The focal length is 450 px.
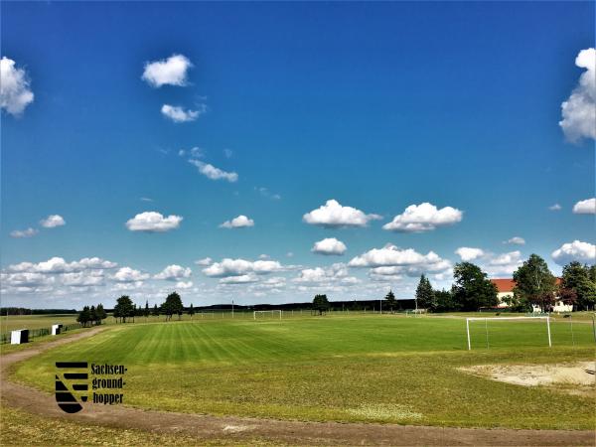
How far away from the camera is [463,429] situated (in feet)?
51.4

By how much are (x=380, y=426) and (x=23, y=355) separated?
3924 centimetres

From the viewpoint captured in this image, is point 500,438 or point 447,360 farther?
point 447,360

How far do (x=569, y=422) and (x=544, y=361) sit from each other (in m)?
16.3

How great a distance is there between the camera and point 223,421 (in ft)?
55.6

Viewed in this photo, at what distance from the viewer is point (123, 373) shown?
97.7 ft

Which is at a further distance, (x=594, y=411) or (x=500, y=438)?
(x=594, y=411)

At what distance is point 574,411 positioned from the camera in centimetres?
1853

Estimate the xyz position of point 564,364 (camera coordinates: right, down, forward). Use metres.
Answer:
(17.61, 9.28, 29.58)

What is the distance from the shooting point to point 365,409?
18.8 m

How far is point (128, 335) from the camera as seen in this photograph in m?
68.4

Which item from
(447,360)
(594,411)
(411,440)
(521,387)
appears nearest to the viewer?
(411,440)

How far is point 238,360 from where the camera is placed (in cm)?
3644

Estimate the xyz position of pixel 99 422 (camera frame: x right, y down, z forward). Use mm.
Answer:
(-7630, 7668, 17250)

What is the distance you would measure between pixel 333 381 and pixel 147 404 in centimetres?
1028

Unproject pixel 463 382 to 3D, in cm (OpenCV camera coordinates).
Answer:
(904, 871, 2448)

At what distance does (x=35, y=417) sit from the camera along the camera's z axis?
1820cm

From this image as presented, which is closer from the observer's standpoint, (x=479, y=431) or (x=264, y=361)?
(x=479, y=431)

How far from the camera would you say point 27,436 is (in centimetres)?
1566

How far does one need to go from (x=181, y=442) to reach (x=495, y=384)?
17346mm

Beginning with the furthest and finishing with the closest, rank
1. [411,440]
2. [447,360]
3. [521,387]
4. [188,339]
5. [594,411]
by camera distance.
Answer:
[188,339] > [447,360] > [521,387] > [594,411] > [411,440]

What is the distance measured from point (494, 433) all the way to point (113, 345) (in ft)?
152

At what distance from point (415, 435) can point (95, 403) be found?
14195 millimetres
